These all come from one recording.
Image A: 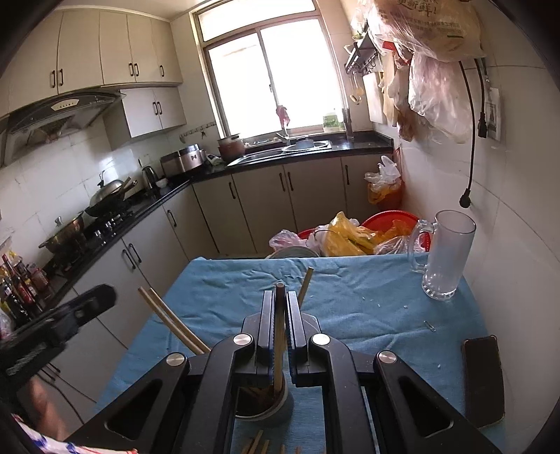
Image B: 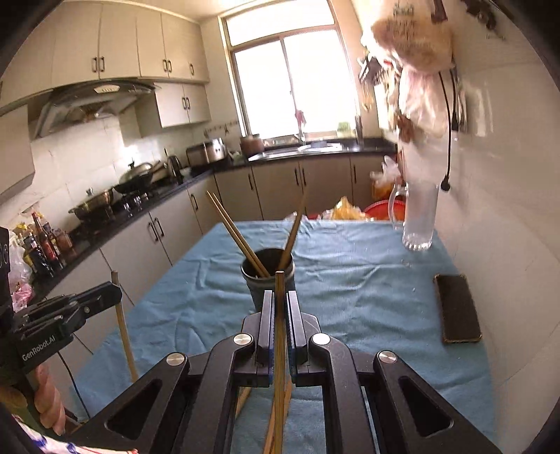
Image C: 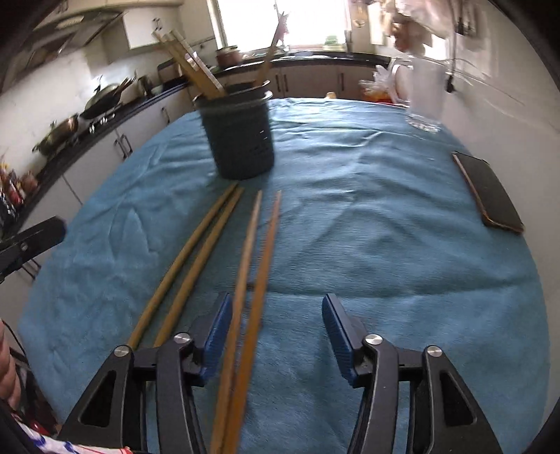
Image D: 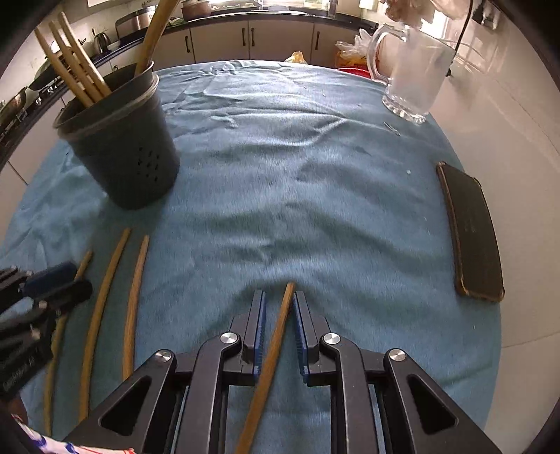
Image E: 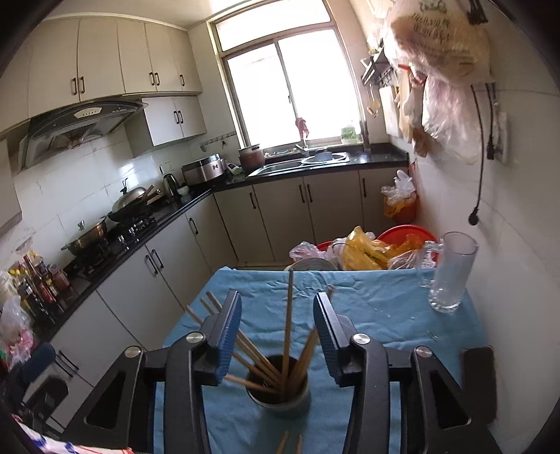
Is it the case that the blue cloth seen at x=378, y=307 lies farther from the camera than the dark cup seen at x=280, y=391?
Yep.
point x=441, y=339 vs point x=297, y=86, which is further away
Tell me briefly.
Looks like point x=297, y=86.
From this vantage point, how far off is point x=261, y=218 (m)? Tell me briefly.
I'd estimate 1.632 m.
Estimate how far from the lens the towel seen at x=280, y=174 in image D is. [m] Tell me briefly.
It's about 0.172 m away.
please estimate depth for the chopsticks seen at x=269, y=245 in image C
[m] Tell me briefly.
0.171 m or so.
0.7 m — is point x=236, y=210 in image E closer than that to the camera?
Nope.
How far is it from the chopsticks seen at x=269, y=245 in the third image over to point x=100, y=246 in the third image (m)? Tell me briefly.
Looks like 0.217 m.
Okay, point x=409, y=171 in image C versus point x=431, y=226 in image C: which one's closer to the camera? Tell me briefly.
The closer one is point x=431, y=226 in image C.
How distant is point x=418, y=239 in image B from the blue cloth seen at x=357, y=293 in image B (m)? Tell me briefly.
I get 0.222 m.
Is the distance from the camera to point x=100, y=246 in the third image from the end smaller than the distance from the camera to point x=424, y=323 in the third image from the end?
Nope.
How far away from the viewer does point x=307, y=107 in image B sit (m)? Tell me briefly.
1.767 m from the camera.
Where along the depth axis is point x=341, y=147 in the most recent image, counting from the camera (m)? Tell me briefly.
It's about 1.656 m away.
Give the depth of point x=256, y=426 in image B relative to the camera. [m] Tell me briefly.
0.193 m.
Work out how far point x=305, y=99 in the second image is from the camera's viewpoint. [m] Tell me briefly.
About 1.726 m from the camera.
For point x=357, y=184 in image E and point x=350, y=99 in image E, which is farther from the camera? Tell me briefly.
point x=350, y=99 in image E
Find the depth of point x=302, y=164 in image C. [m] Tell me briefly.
Estimated at 0.244 m.
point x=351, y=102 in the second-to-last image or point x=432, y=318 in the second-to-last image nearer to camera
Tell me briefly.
Point x=432, y=318 in the second-to-last image is the nearer one.
